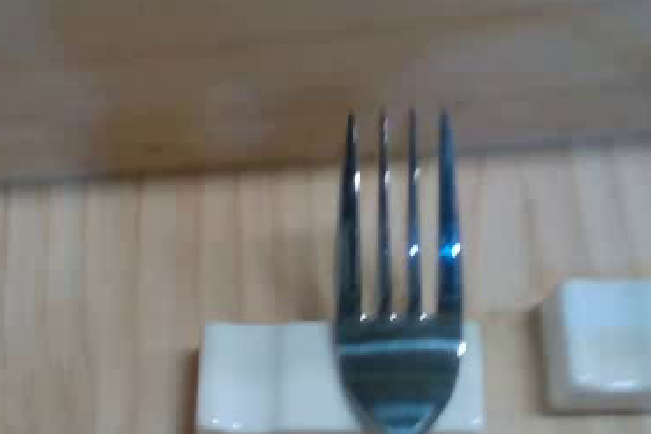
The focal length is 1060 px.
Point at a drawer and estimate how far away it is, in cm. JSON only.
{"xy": [62, 156], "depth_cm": 30.7}
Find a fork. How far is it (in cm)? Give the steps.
Position in the image: (399, 359)
Endpoints: (342, 382), (455, 377)
Span in the image = √((455 − 342)² + (382 − 377)²) = 113 px
Real span ≈ 2.8 cm
Depth = focal length × real span / span in the image = 1060 × 2.8 / 113 = 26.3 cm
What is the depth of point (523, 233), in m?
0.306
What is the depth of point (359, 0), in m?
0.250
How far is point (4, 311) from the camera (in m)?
0.308
